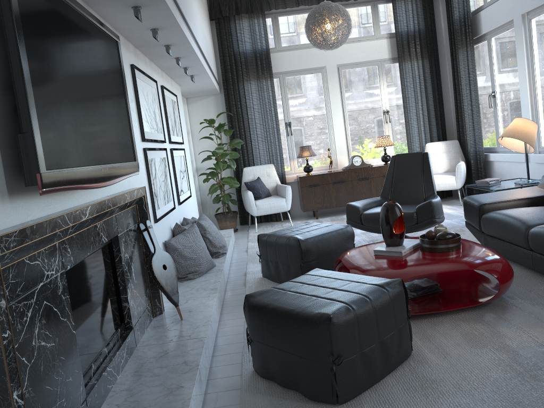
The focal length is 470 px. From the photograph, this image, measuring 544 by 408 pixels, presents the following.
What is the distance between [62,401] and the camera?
1.49 m

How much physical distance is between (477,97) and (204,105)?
3611mm

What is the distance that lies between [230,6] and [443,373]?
18.4 feet

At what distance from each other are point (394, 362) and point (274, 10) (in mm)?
5574

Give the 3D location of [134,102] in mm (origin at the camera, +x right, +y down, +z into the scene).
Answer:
(-915, -546, 3124)

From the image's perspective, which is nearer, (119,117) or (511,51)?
(119,117)

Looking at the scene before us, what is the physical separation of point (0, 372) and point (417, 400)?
4.79 ft

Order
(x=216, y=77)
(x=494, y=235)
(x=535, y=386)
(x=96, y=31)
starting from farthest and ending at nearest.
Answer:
(x=216, y=77) → (x=494, y=235) → (x=96, y=31) → (x=535, y=386)

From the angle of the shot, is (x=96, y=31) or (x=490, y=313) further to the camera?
(x=490, y=313)

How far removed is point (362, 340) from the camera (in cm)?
193

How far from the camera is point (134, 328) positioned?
7.70 feet

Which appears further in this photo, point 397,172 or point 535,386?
point 397,172

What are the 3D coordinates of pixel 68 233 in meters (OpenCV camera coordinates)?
(-0.72, 0.17, 1.67)

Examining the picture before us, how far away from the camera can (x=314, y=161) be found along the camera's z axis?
680cm

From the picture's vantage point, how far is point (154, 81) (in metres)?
3.84

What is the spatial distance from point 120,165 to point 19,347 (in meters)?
1.03

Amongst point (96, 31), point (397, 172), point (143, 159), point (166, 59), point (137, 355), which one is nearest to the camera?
point (96, 31)

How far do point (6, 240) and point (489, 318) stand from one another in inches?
89.8

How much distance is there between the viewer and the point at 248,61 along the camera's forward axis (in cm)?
650

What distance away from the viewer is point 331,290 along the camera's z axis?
83.5 inches

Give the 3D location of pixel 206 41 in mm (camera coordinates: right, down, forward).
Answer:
(-729, -1593, 5230)

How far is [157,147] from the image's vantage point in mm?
3697

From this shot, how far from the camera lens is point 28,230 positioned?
134 centimetres
